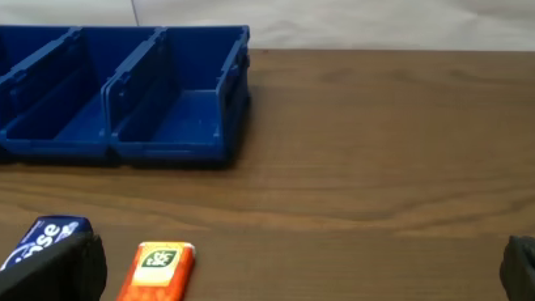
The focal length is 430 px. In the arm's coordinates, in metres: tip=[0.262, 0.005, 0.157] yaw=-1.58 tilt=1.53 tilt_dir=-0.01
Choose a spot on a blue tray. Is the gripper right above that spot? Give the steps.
Blue tray: pixel (76, 94)
Where the gripper would land: below the picture
Offset right in the picture ≈ -0.259 m
Offset up in the picture ≈ 0.331 m
Picture right, in the arm's axes = (cos(yaw), sin(yaw)) = (cos(-1.58), sin(-1.58)) = (-0.009, -1.000)
Picture up, in the arm's axes = (-sin(yaw), cos(yaw)) = (1.000, -0.009)
Move = offset right × picture right + offset up × picture up = -0.259 × (-0.009, -1.000) + 0.331 × (1.000, -0.009) = (0.333, 0.256) m
Goal = tip + move = (0.262, 0.005) + (0.333, 0.256) = (0.595, 0.261) m
Length of the move = √(0.333² + 0.256²) = 0.420 m
Lined up (within 0.02 m)? 0.420 ≥ 0.02, so no
